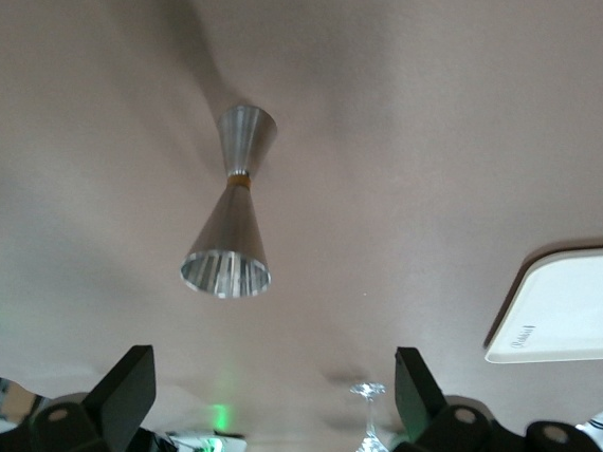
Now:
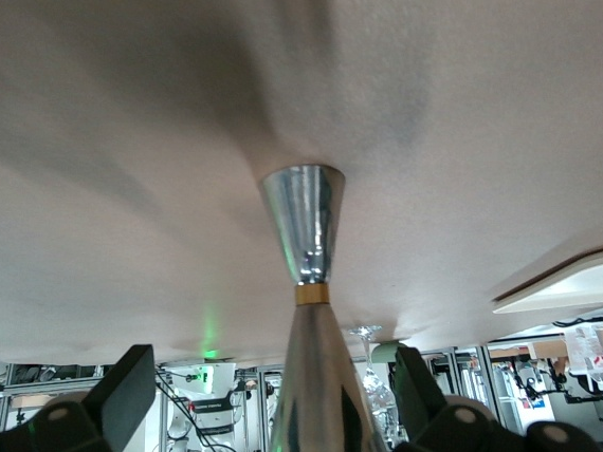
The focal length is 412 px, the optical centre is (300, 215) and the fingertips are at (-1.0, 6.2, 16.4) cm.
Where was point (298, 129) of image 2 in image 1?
[236, 73]
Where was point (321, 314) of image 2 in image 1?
[239, 192]
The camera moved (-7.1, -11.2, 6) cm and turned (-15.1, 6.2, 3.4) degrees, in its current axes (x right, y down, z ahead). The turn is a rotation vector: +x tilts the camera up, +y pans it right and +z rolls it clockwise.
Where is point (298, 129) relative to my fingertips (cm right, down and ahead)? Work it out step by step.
In image 1: (236, 73)
Lens distortion: small
Without the rotation = (236, 73) rotated by (15.1, -6.2, -3.4) degrees = (163, -64)
Parallax in y = -64 - 129 = -193 px
Pixels from centre = -64 - 215 = -279 px
Depth = (focal length * move down - pixels from centre * move ahead) / parallax = (412 * (-11.2) - (-279) * 6) / (-193) = (-4614.4 - (-1674)) / (-193) = -2940.4 / (-193) = 15.2 cm
Right of the camera = (x - centre x) * depth / focal length = (298 - 300) * 15.2 / 412 = -0.1 cm
Down from the camera = (y - centre y) * depth / focal length = (129 - 215) * 15.2 / 412 = -3.2 cm
Offset = (right, down, depth) - fingertips = (-0.1, -3.2, 15.2) - (-1.0, 6.2, 16.4) = (0.9, -9.4, -1.2) cm
Would the fingertips close on that exact spot? no
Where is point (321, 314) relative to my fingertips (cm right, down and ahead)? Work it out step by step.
In image 1: (239, 192)
Lens distortion: small
Without the rotation = (239, 192) rotated by (15.1, -6.2, -3.4) degrees = (183, 82)
Parallax in y = 82 - 314 = -232 px
Pixels from centre = 82 - 215 = -133 px
Depth = (focal length * move down - pixels from centre * move ahead) / parallax = (412 * (-11.2) - (-133) * 6) / (-232) = (-4614.4 - (-798)) / (-232) = -3816.4 / (-232) = 16.4 cm
Right of the camera = (x - centre x) * depth / focal length = (321 - 300) * 16.4 / 412 = 0.8 cm
Down from the camera = (y - centre y) * depth / focal length = (314 - 215) * 16.4 / 412 = 3.9 cm
Offset = (right, down, depth) - fingertips = (0.8, 3.9, 16.4) - (-1.0, 6.2, 16.4) = (1.8, -2.3, 0.0) cm
Would the fingertips close on that exact spot? no
